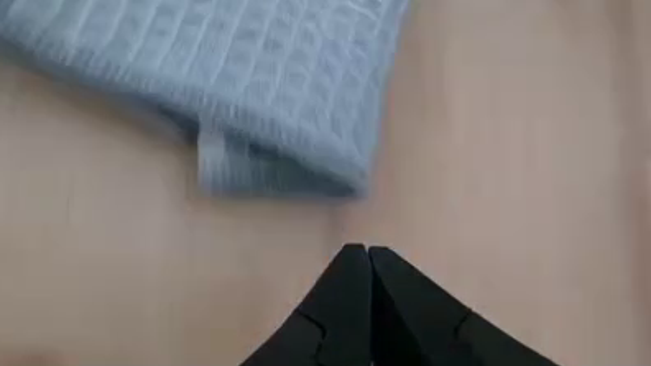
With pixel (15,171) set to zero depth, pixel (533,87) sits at 0.07 m.
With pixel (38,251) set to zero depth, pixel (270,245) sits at 0.02 m.
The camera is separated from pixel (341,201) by 0.17 m.
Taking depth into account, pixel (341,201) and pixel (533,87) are 0.10 m apart.
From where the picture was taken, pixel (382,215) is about 0.17 m away.
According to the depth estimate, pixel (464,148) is 0.19 m from the camera.
